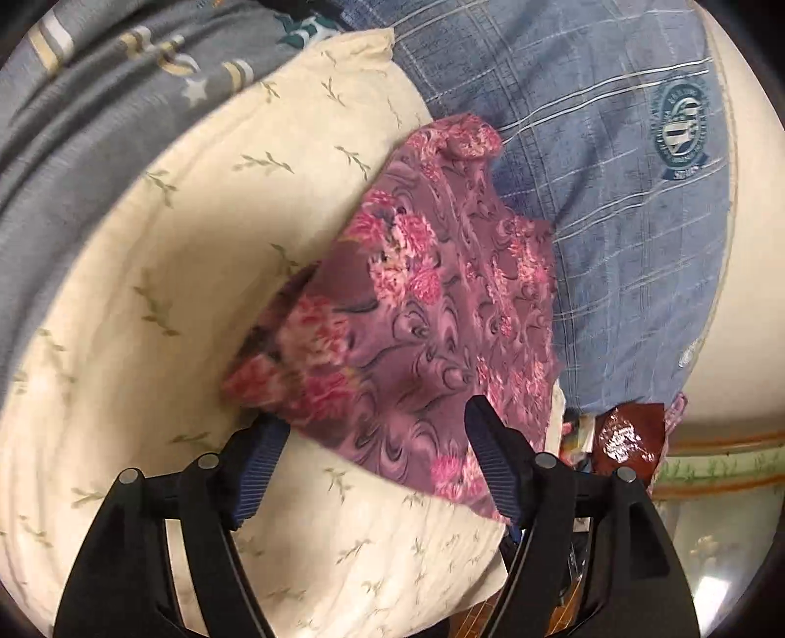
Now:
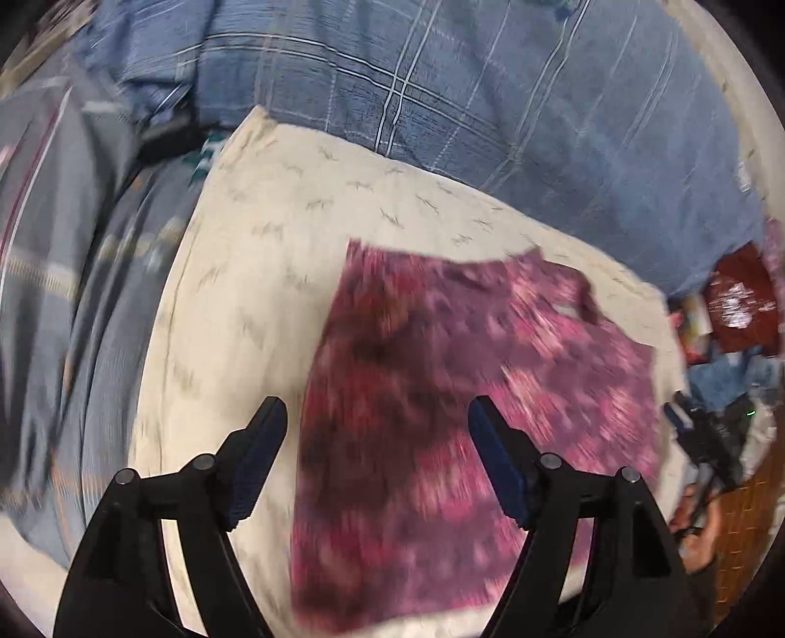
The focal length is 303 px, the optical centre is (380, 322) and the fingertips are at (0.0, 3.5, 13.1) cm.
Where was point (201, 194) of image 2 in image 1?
[288, 62]
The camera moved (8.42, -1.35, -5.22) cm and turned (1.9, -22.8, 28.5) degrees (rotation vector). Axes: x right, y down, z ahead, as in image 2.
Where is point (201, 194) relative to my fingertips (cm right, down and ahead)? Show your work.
In image 1: (288, 62)
Lens distortion: large, but it has little effect on this depth
Corrected for the turn = (288, 62) rotated by (-1.9, 22.8, -28.5) degrees = (312, 142)
Disparity in x = 312 − 201 = 111 px
Pixels from centre = 312 − 380 = -68 px
Depth = (focal length × move right − pixels from centre × move ahead) ÷ disparity = (303 × 8.42 − (-68) × (-5.22)) ÷ 111 = (2551.26 − 354.96) ÷ 111 = 2196.3 ÷ 111 = 19.8 cm
Right of the camera ≈ -14.5 cm
Down from the camera ≈ -10.4 cm
Offset = (right, down, depth) − fingertips = (-14.5, -10.4, 19.8) − (0.0, 3.5, 13.1) = (-14.5, -13.9, 6.7) cm
Between the fingers? no
